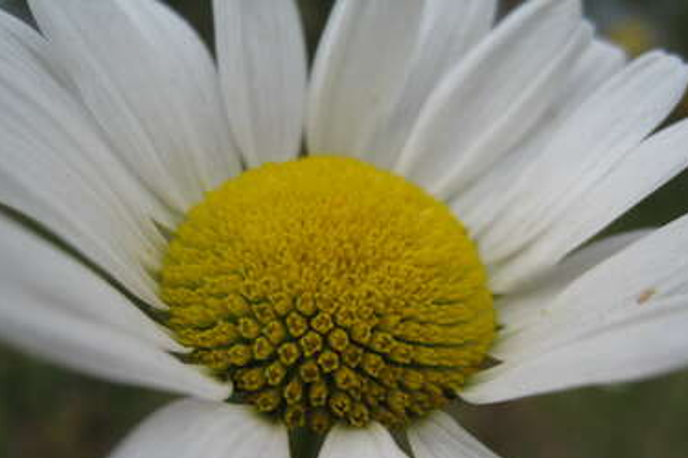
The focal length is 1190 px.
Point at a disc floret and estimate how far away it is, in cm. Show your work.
Pixel: (328, 293)
Edges: (166, 252), (493, 337)
Size in the image = sqrt((493 - 166)**2 + (337 - 252)**2) = 338 px
True size ~ 1.7 cm
Distance = focal length * true size / size in the image = 1190 * 1.7 / 338 = 6.0 cm
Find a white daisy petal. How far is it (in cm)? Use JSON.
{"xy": [74, 339], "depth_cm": 4.5}
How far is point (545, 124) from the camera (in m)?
0.07
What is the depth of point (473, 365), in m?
0.06
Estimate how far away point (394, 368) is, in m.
0.06
